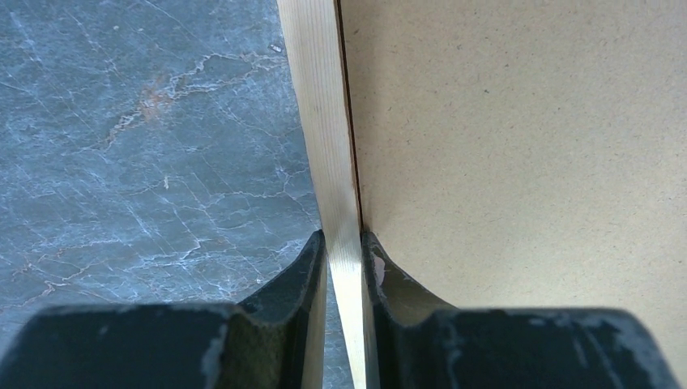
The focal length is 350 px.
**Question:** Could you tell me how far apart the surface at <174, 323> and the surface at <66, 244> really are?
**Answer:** A string stretched from the surface at <174, 323> to the surface at <66, 244> would measure 19.6 centimetres.

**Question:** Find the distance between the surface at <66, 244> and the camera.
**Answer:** From the viewpoint of this photo, the surface at <66, 244> is 17.9 centimetres away.

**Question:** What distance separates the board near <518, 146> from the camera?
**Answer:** The z-distance from the camera to the board near <518, 146> is 13.3 centimetres.

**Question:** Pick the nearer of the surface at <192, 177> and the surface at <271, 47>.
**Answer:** In the comparison between the surface at <192, 177> and the surface at <271, 47>, the closer to the camera is the surface at <271, 47>.

